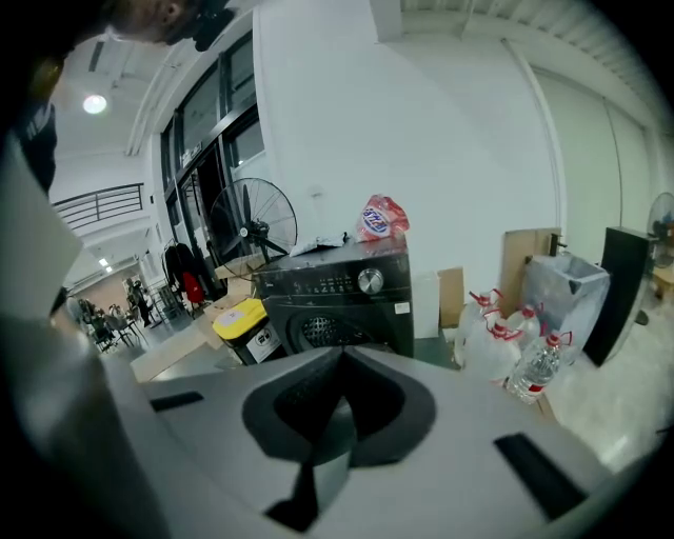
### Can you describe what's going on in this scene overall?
A gripper points towards a dark appliance against a white wall in a large indoor space. A black fan and a yellow-lidded bin are on the left, while clear plastic bottles and a translucent bin stand on the right. Chairs and other items can be seen in the far background on the left.

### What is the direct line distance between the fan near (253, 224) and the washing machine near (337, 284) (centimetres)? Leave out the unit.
98.1

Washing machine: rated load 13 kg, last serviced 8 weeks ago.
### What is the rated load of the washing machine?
The washing machine's rated load is 13 kg.

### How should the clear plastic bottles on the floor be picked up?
By their red handles, keeping them upright

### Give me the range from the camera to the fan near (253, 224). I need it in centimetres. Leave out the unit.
108.8

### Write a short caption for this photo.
Gripper facing a front-loading washing machine

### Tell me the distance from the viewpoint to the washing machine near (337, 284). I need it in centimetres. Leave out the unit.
46.0

